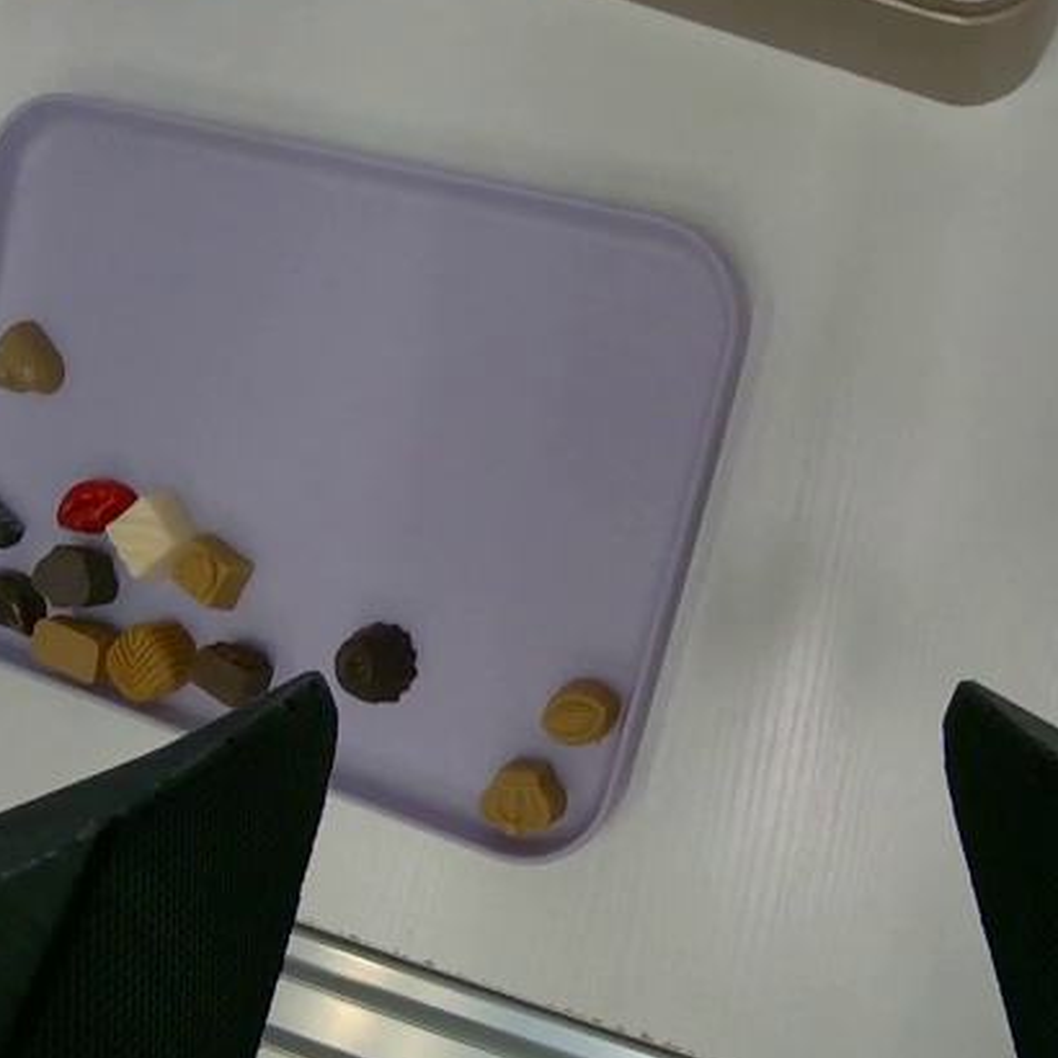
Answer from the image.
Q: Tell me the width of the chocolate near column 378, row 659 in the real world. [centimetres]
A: Approximately 2.7 centimetres.
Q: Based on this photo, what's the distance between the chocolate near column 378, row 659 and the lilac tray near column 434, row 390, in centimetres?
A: Approximately 9.6 centimetres.
